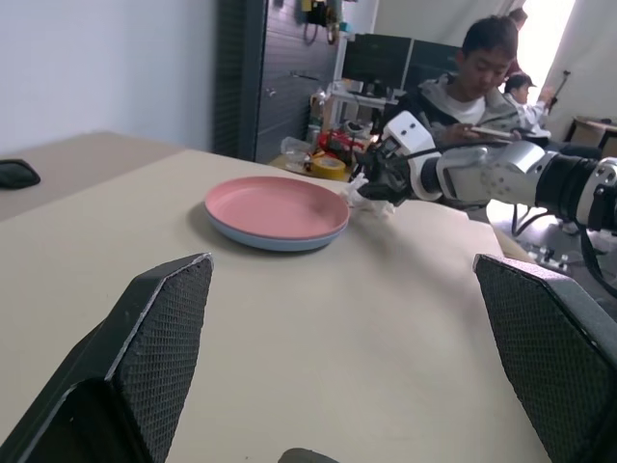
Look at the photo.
1. Let me know whether point x=539, y=328 is farther from the camera than 15 cm.
no
2. How long would a straight line from the person at x=473, y=77 to the light blue plate at x=260, y=241 be?
98.4 cm
3. Work out how far the light blue plate at x=260, y=241 is from the camera's viewpoint.
43.9 cm
4. Given 80 cm, is the person at x=473, y=77 nearer the camera than that?
no
5. How far does point x=329, y=258 lie from the point of view of this shot?
46.2 cm
6. How far away from the viewer does point x=469, y=47 sit?
108.6 cm
7. is point x=433, y=248 further away than 20 cm from cam
yes
8. Tell me whether point x=496, y=15 is closer to the camera than point x=400, y=266.
no
